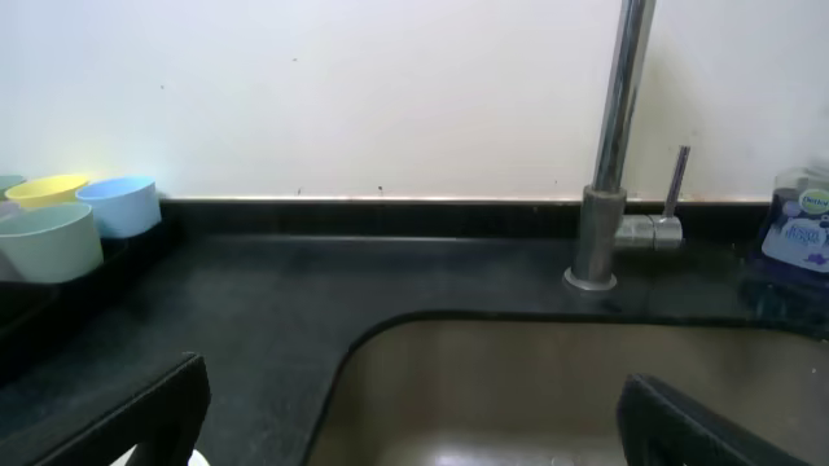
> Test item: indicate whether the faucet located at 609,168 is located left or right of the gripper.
right
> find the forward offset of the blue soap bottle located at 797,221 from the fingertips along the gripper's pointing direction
25.2 centimeters
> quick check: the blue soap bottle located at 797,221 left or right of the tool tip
right
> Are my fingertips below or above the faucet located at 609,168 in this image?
below
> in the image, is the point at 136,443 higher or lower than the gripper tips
lower
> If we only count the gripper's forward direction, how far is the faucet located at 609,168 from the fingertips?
24.5 centimeters
